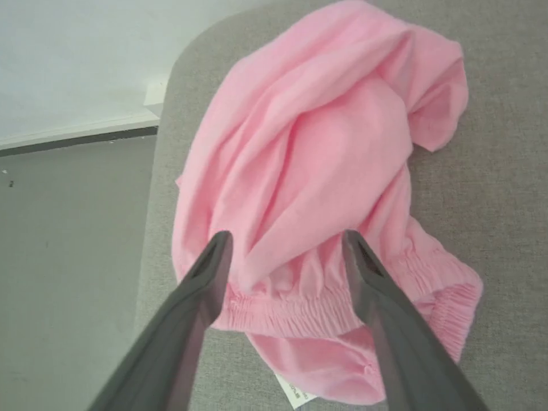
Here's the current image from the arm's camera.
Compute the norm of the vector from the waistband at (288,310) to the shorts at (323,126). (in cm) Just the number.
8.7
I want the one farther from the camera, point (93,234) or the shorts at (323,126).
point (93,234)
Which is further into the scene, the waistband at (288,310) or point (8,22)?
point (8,22)
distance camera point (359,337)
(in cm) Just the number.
12.6
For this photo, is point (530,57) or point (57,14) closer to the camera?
point (530,57)
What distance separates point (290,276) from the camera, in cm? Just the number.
12.5
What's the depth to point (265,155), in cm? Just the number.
13.4
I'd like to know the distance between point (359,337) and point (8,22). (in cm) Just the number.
69.8
